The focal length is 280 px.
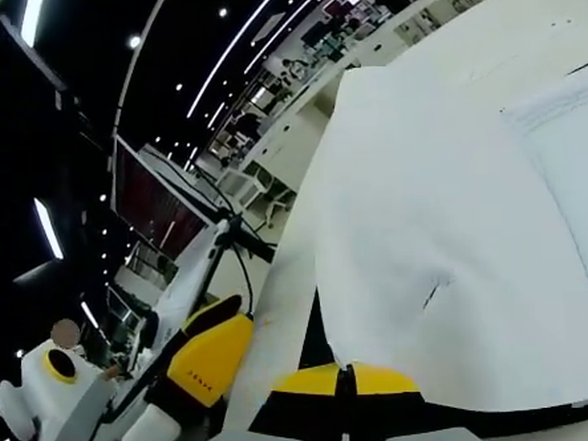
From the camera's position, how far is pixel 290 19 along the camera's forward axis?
532.9cm

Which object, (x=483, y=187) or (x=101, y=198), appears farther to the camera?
(x=101, y=198)

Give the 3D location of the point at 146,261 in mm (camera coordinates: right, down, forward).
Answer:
(-3160, 773, 5336)

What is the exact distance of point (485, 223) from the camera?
0.611ft

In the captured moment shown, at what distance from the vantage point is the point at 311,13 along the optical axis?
5.337 m

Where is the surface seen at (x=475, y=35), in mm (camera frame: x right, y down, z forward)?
(388, -446, 440)

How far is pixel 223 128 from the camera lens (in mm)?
5720

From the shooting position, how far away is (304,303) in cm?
36.4

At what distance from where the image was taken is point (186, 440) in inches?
4.00

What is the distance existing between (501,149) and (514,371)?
0.204 metres

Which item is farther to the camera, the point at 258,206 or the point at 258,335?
the point at 258,206

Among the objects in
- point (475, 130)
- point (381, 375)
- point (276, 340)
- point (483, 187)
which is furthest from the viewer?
point (276, 340)

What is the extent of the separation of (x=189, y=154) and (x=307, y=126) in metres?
4.231

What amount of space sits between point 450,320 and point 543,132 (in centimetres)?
19.3

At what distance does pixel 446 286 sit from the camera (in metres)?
0.189

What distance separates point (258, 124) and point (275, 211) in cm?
226.5

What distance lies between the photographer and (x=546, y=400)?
0.076 meters

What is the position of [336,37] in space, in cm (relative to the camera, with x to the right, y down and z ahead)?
(66.6, -359.5, 461.6)

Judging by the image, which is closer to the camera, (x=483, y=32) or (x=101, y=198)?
(x=483, y=32)

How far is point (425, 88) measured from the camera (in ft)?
1.531

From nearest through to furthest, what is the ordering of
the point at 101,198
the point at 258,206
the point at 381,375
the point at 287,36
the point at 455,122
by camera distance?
the point at 381,375, the point at 455,122, the point at 258,206, the point at 101,198, the point at 287,36

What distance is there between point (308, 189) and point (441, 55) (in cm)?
47.1

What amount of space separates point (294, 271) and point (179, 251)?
29.9cm
